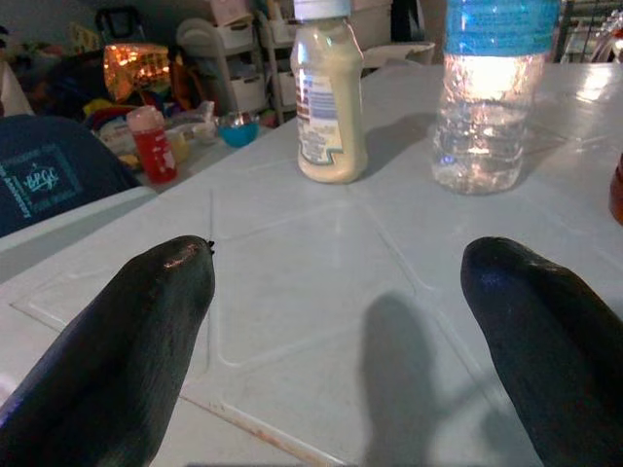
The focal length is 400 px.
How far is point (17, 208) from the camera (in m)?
0.602
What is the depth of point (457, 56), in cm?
25.4
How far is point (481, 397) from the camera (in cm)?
15.7
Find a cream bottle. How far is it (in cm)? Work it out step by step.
Position in the image: (329, 91)
Opposite edges: (295, 92), (361, 91)
Span in the image = sqrt((361 - 295)**2 + (92 - 91)**2) = 66 px
True span ~ 5.0 cm
Depth = focal length * true span / span in the image = 400 * 5.0 / 66 = 30.3 cm
